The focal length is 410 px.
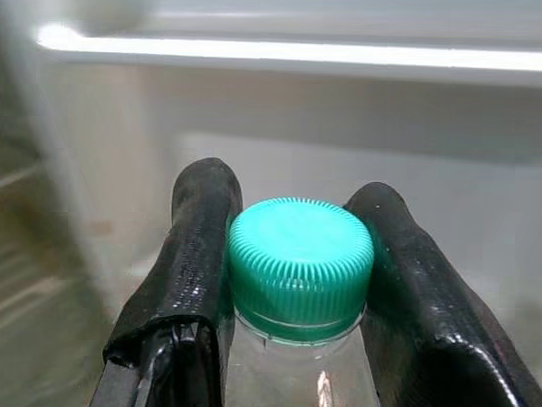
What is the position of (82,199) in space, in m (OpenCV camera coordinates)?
(-0.144, -0.003, 0.304)

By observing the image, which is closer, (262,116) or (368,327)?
(368,327)

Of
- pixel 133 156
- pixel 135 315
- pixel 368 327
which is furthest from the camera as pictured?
pixel 133 156

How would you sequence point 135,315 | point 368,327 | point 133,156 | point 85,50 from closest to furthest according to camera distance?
point 135,315 < point 368,327 < point 85,50 < point 133,156

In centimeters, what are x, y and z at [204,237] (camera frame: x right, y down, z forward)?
(-1.2, 0.6, 7.0)

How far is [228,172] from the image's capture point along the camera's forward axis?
9.5 cm

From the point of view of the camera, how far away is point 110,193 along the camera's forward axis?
0.322m

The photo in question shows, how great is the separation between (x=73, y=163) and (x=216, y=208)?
24.9 centimetres

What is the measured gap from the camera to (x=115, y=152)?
1.024 feet

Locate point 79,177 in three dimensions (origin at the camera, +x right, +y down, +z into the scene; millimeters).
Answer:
(-143, -19, 296)

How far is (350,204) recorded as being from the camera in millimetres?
92

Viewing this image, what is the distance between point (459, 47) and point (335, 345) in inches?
5.95

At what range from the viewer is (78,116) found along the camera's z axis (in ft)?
0.900

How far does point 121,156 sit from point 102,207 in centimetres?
4.4

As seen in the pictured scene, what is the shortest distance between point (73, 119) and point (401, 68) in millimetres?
215

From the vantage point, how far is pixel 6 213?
77.5cm

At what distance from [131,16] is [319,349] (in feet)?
0.865

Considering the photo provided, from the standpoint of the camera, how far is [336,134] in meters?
0.269

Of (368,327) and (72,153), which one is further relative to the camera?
(72,153)

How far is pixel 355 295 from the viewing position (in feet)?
0.240

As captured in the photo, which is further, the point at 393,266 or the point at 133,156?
the point at 133,156

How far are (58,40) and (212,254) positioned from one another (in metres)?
0.227

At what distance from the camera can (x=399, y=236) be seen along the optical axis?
7.4 cm
